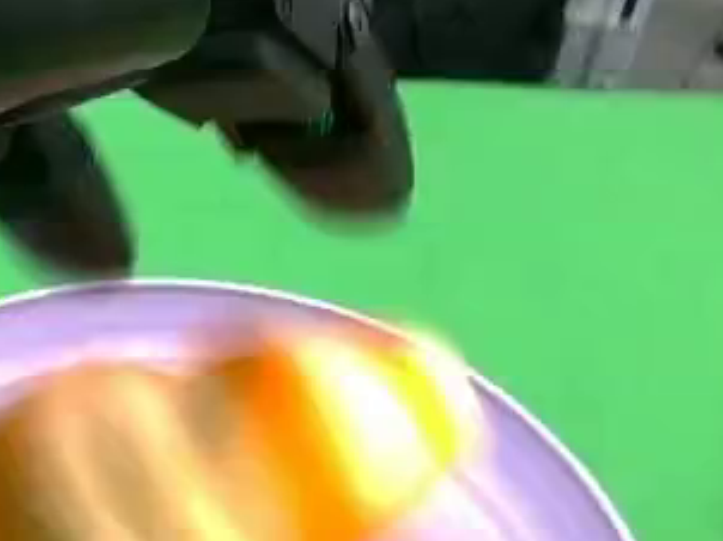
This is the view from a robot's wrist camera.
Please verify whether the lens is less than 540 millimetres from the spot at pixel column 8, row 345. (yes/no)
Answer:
yes
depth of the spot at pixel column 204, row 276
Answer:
327 millimetres
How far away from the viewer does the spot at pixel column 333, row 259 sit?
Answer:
353 millimetres
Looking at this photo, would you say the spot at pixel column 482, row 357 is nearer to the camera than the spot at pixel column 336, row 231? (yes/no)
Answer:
yes
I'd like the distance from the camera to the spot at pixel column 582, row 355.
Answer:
328 millimetres
